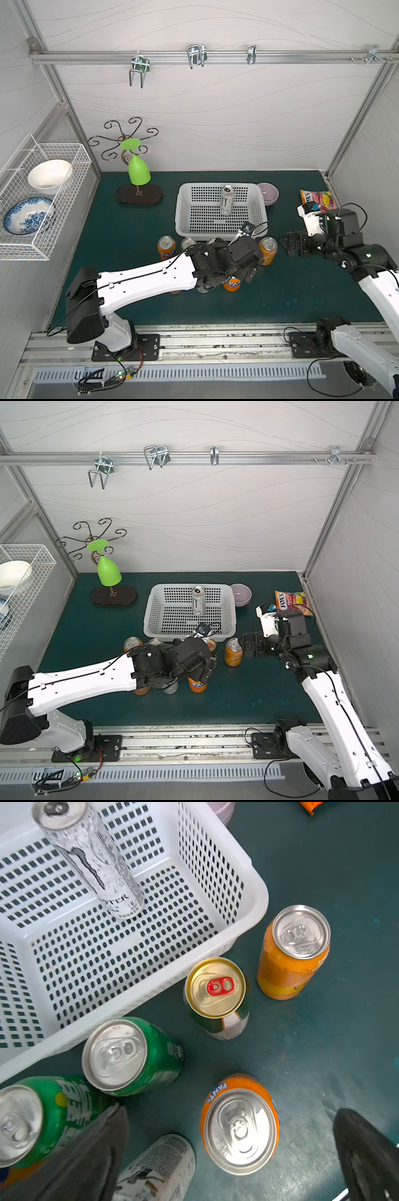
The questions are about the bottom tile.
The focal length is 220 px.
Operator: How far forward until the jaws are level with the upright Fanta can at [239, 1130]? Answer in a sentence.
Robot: The remaining forward travel before the fingers are even with the upright Fanta can at [239, 1130] is 0.042 meters.
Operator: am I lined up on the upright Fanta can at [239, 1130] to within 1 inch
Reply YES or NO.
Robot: NO
